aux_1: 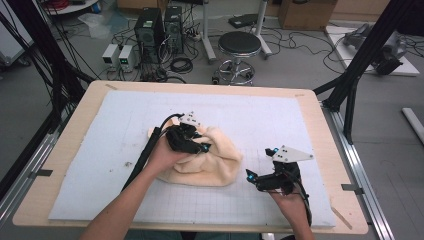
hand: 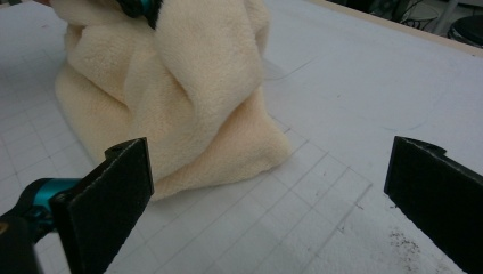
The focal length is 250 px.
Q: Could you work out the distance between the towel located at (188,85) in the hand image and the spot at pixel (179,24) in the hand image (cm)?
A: 3.7
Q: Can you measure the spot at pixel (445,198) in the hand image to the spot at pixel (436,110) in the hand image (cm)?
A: 21.7
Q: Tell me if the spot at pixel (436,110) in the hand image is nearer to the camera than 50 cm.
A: Yes.
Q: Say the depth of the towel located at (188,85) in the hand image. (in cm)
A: 14.4
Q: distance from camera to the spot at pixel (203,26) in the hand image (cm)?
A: 14.5
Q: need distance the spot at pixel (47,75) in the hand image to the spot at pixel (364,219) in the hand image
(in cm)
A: 34.5
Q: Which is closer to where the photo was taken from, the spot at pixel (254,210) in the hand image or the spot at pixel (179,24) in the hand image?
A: spot at pixel (179,24) in the hand image
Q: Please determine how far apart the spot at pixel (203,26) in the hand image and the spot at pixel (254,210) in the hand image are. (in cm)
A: 12.2
